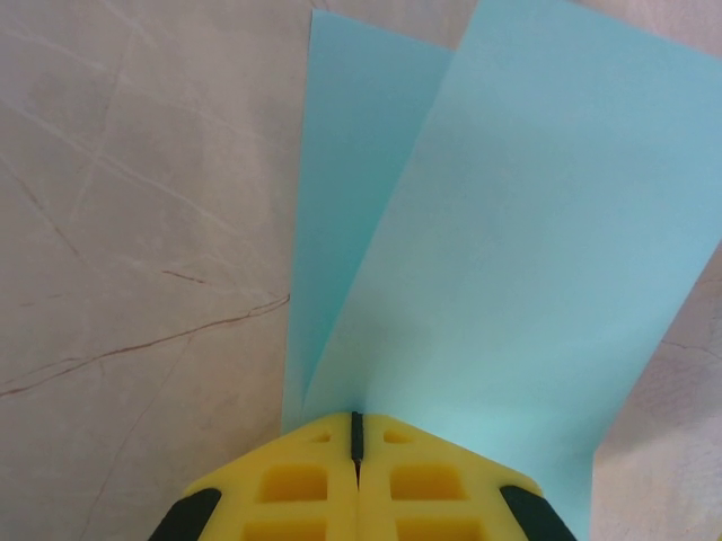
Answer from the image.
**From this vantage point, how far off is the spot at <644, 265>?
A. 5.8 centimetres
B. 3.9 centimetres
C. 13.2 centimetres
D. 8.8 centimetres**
C.

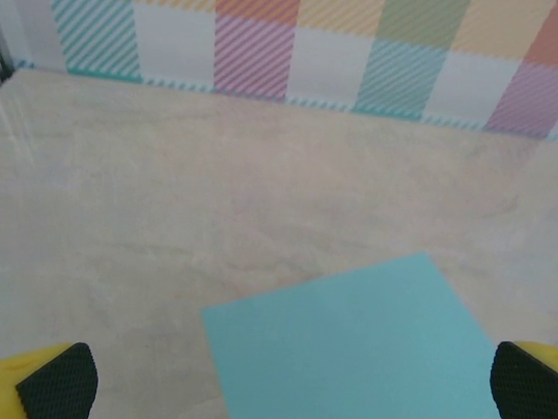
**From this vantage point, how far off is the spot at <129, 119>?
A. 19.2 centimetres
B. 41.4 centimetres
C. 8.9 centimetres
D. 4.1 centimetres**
B.

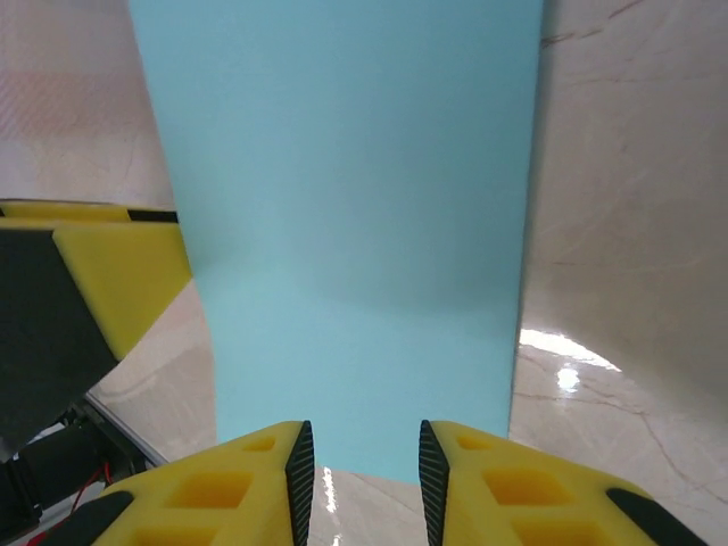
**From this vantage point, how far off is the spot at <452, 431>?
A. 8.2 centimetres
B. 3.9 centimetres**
A.

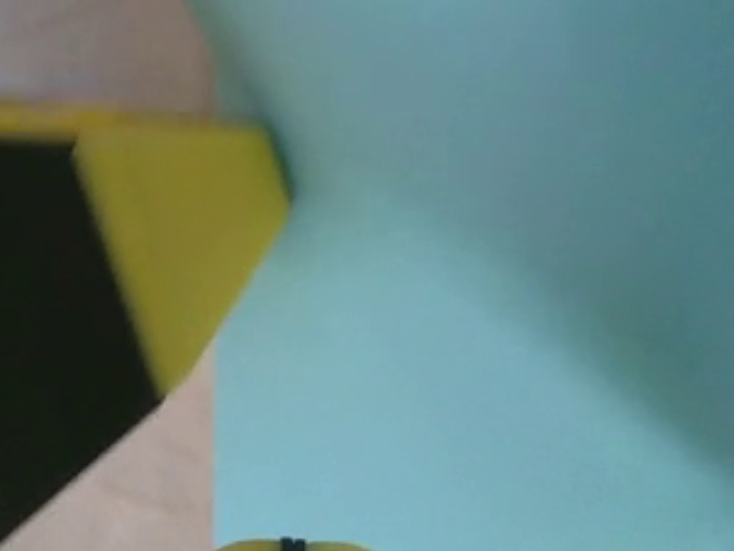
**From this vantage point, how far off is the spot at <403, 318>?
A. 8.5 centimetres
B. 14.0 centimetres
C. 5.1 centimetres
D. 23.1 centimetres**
B.

